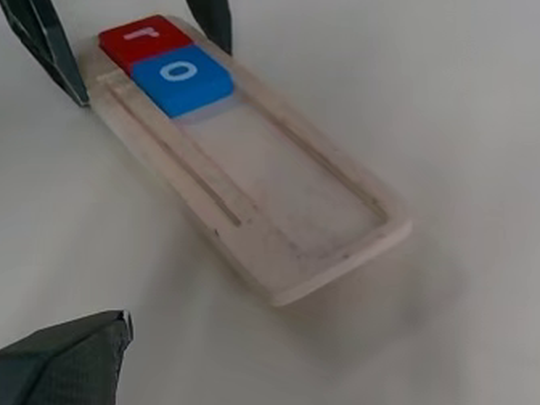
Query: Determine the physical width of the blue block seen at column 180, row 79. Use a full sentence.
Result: The blue block seen at column 180, row 79 measures 3.4 cm across.
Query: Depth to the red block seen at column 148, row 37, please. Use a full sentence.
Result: The depth at the red block seen at column 148, row 37 is 28.4 cm.
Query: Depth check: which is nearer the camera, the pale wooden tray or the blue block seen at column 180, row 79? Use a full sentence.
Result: When the pale wooden tray and the blue block seen at column 180, row 79 are compared by distance to the camera, the closer is the pale wooden tray.
